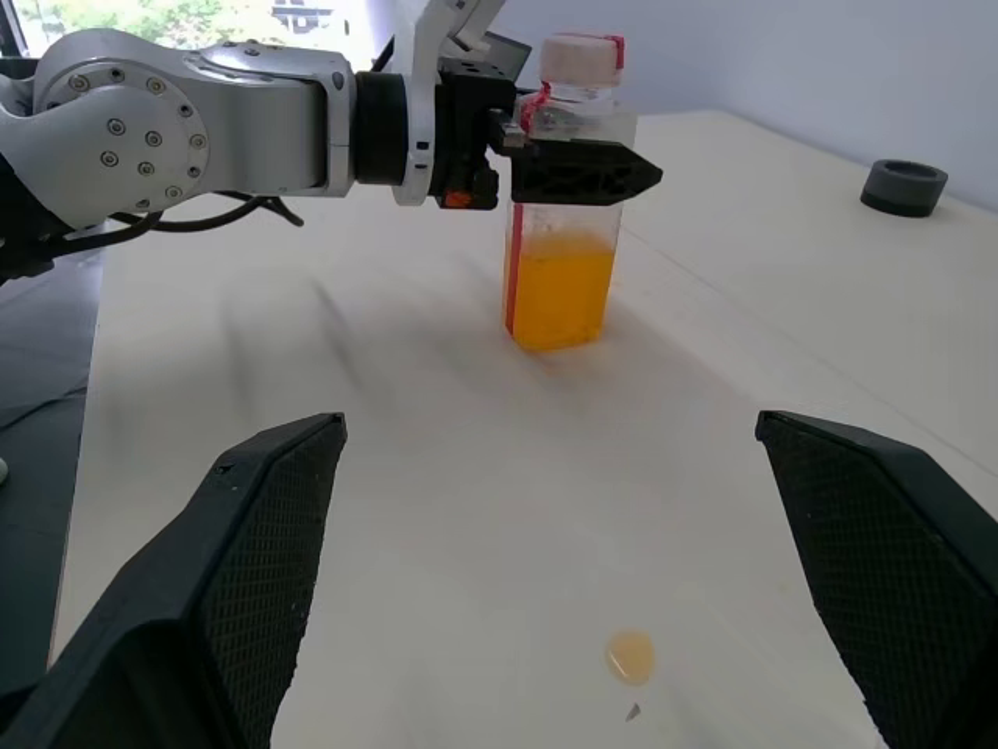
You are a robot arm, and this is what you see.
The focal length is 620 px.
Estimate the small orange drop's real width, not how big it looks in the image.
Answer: 1.5 cm
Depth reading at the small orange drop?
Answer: 20.1 cm
